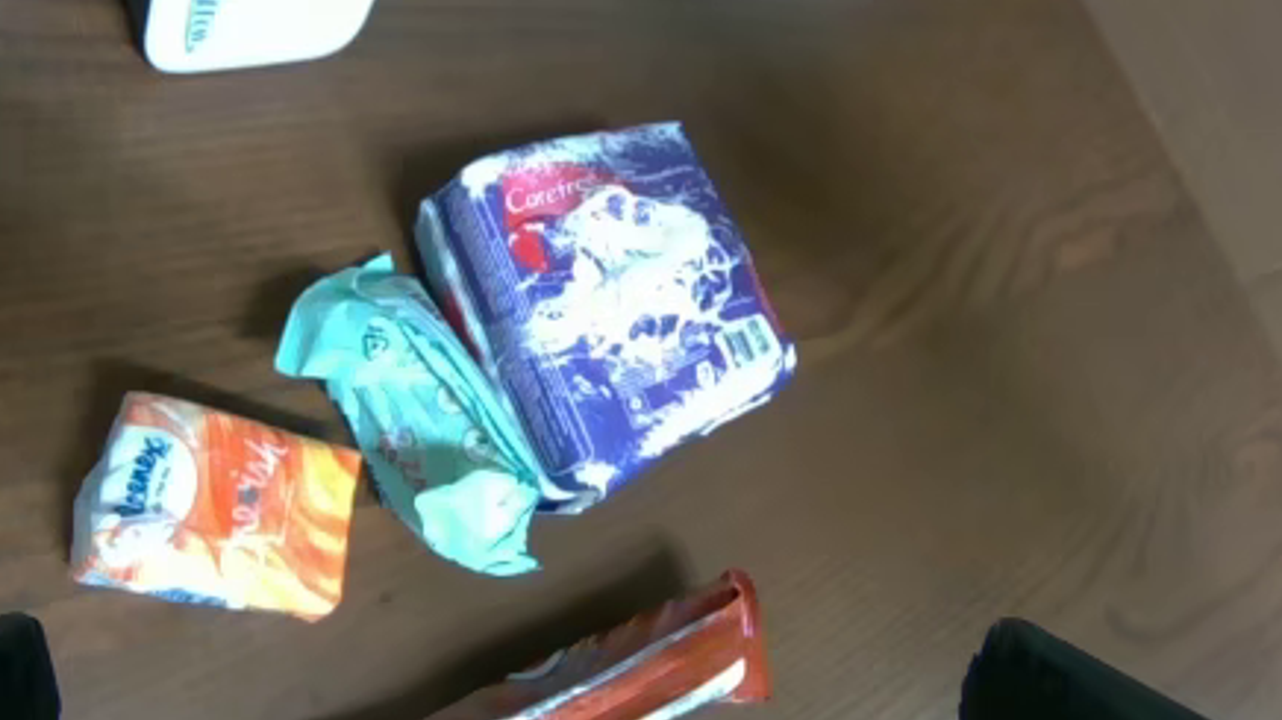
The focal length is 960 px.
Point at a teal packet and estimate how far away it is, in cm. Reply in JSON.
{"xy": [369, 342], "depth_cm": 30.0}
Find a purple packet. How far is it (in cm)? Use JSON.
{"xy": [586, 257], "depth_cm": 33.2}
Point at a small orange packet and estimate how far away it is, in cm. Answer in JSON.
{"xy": [213, 509], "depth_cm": 26.8}
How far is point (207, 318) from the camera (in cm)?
32.2
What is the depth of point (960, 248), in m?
0.579
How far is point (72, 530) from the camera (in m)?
0.278
